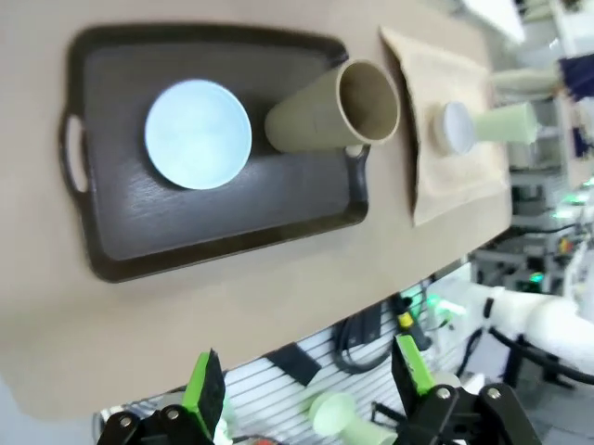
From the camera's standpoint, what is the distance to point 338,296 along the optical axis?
571mm

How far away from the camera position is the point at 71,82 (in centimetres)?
29.2

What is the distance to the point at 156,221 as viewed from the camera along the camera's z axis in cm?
37.2

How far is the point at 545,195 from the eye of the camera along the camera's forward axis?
166.5 centimetres

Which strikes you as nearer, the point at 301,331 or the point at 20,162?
the point at 20,162

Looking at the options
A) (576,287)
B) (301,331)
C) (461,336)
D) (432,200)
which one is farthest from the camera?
(576,287)

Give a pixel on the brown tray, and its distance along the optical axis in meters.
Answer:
(279, 198), 0.476 meters

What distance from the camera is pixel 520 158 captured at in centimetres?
204.8

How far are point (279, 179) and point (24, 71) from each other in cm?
36.7

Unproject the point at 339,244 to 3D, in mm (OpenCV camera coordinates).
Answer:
(78, 25, 559)

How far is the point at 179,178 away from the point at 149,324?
18.2cm

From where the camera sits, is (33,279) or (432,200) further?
(432,200)

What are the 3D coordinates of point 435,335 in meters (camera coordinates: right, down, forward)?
(0.422, 0.311, 0.898)

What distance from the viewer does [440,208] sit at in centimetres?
67.1

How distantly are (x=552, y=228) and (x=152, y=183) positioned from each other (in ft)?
7.12

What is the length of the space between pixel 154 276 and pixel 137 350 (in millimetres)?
99

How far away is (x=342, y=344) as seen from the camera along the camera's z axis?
758 mm

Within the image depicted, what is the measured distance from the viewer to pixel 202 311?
42.2 centimetres
